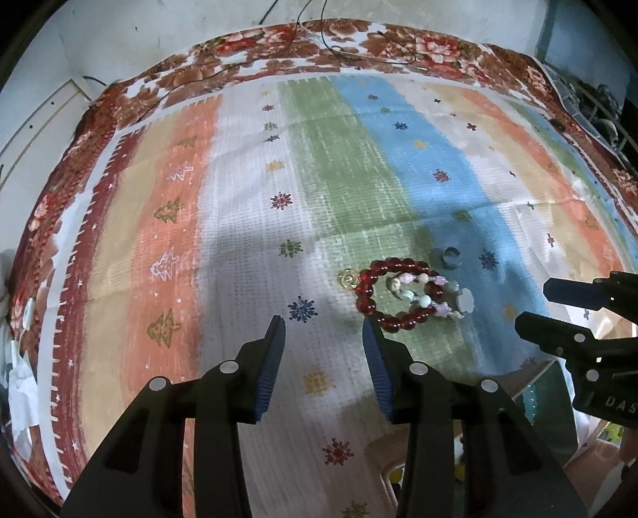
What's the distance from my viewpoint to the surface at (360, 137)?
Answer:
About 0.296 meters
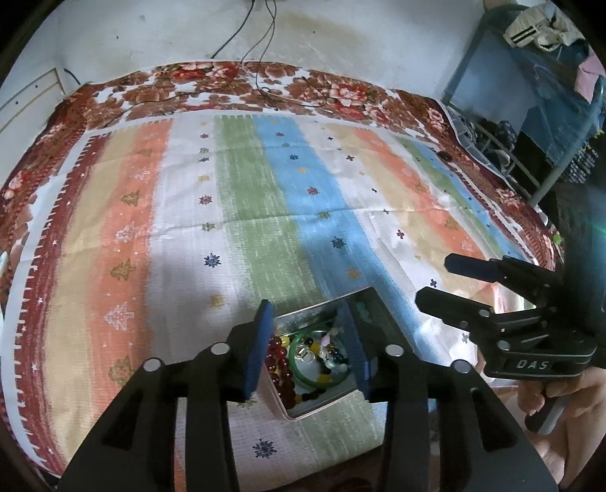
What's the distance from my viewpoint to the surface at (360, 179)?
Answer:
About 0.484 meters
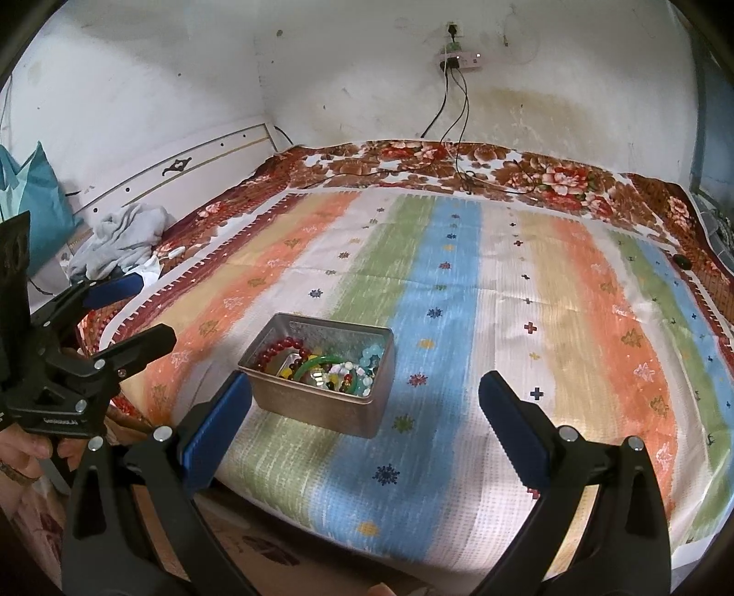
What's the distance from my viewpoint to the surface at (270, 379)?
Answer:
About 0.241 meters
